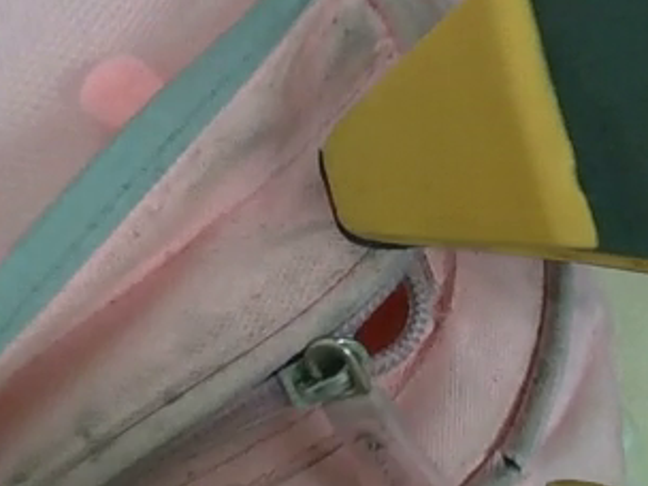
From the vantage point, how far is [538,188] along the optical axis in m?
0.091

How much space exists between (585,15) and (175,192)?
0.061 meters

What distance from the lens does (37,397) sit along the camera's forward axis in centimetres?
12.1

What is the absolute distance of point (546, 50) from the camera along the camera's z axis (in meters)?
0.091

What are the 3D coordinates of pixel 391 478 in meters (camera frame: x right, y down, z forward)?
(0.011, 0.038, 0.135)

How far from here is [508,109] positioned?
92 millimetres

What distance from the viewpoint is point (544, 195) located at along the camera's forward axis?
0.090 metres

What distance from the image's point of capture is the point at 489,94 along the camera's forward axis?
93 mm

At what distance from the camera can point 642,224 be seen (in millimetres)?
89

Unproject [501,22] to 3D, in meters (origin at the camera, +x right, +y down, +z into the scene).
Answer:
(0.020, -0.025, 0.092)

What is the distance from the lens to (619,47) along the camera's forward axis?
91mm

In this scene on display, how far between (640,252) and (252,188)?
0.197ft

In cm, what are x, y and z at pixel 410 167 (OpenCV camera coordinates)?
(1.1, -0.9, 10.2)

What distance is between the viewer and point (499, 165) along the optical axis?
9.3 centimetres
